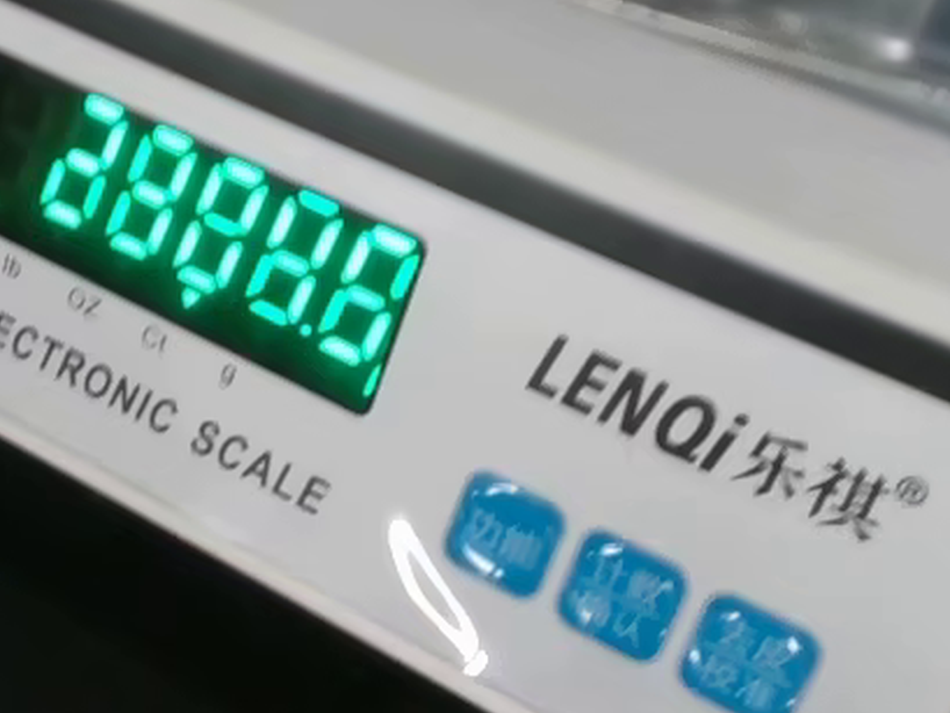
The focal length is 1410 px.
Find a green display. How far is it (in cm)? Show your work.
Location: (249, 258)
Endpoints: (131, 299), (203, 145)
Size in the image = √((203 − 131)² + (299 − 145)²) = 170 px
Actual size ≈ 2.4 cm
Depth = focal length × actual size / size in the image = 1410 × 2.4 / 170 = 19.9 cm
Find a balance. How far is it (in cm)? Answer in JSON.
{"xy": [514, 214], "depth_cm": 17.3}
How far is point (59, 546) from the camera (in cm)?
22.4
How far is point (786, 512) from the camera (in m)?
0.164
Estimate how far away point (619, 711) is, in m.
0.177
